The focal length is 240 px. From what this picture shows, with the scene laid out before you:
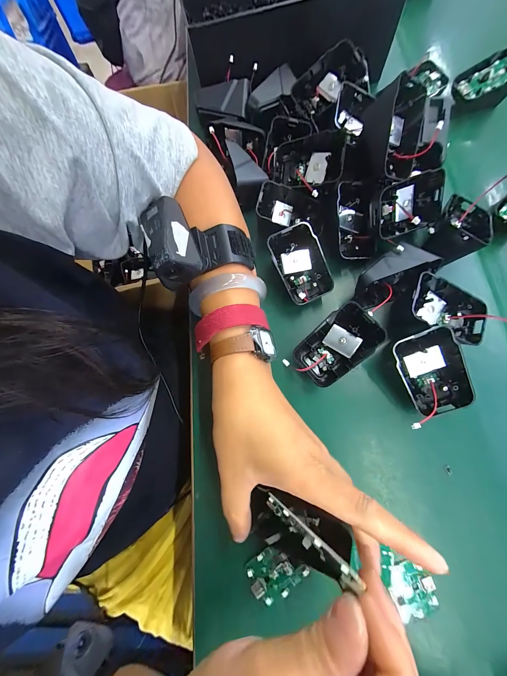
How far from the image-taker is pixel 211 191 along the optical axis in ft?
0.699

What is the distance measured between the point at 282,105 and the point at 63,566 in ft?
1.520

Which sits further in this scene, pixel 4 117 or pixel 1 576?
pixel 1 576

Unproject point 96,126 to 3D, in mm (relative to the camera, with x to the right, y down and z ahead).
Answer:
(-93, -125, 143)

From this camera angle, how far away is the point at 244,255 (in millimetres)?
196

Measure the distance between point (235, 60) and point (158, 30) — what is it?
1.612 feet

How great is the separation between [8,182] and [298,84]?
0.293 meters

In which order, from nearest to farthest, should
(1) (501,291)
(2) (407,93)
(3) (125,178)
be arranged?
(3) (125,178)
(2) (407,93)
(1) (501,291)

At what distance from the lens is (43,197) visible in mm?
130

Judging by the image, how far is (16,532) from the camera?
0.480 ft

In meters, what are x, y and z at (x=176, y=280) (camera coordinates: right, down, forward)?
(-0.054, -0.041, 0.172)

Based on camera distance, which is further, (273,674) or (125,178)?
(125,178)

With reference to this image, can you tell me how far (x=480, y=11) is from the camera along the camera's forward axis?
3.077 feet

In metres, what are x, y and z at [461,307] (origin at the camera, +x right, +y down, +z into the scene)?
(0.181, -0.026, 0.211)

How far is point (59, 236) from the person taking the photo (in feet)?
0.476

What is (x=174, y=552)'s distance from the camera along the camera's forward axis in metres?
0.318

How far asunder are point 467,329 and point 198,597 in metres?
0.308

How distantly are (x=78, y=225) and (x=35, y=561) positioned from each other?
8.54 inches

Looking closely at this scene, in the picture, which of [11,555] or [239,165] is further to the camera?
[239,165]

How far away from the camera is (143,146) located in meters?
0.169

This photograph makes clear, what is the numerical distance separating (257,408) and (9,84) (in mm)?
200

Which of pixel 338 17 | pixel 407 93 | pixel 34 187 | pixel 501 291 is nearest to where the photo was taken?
pixel 34 187

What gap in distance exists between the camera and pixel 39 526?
0.510ft
